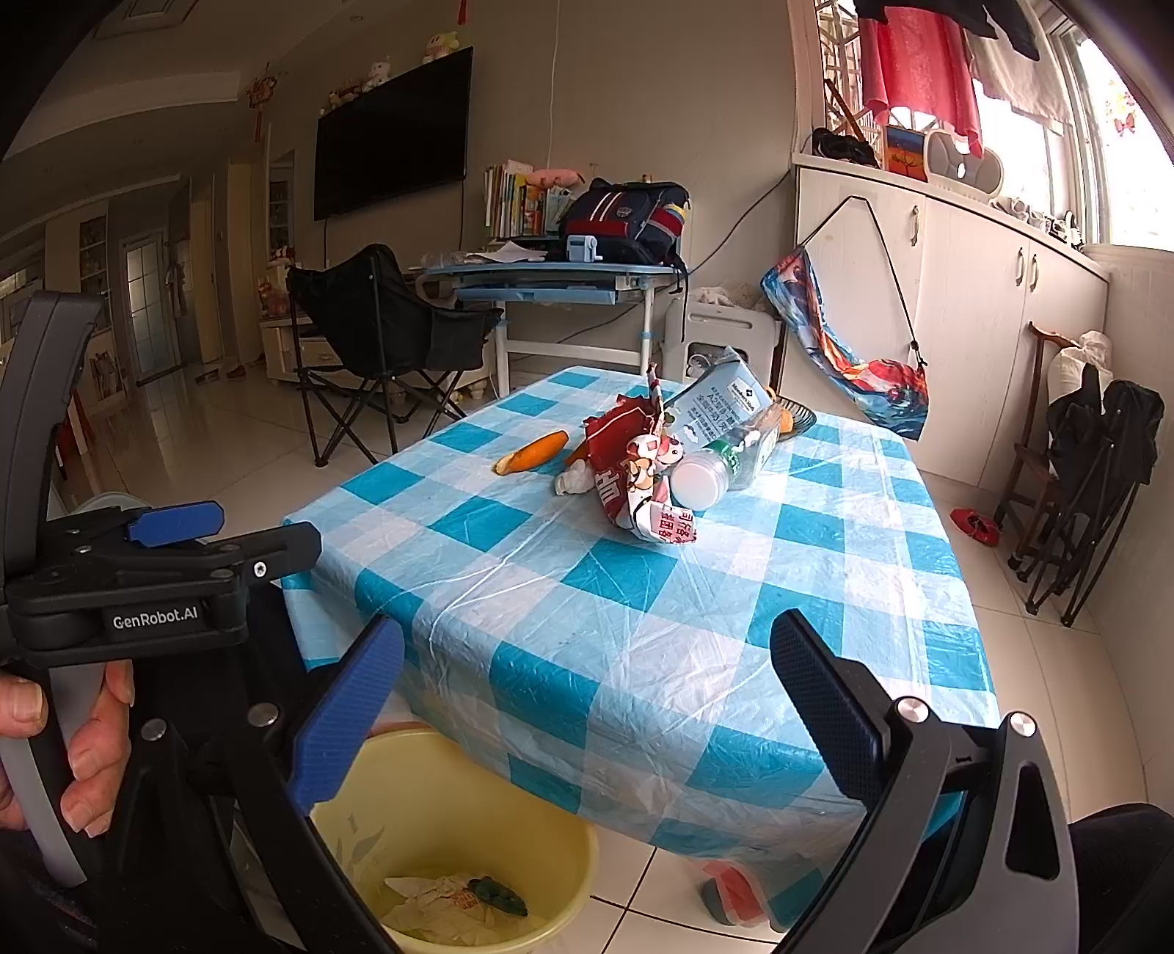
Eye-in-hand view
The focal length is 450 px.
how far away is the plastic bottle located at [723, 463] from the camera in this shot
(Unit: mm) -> 316 millimeters
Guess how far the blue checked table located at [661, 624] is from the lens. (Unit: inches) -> 9.1 inches
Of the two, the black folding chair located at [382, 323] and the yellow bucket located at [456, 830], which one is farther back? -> The black folding chair
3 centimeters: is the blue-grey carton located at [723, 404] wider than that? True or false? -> True
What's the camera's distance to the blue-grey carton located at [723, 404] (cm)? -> 31.7 centimeters
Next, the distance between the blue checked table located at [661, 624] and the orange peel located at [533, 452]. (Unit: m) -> 0.207 meters
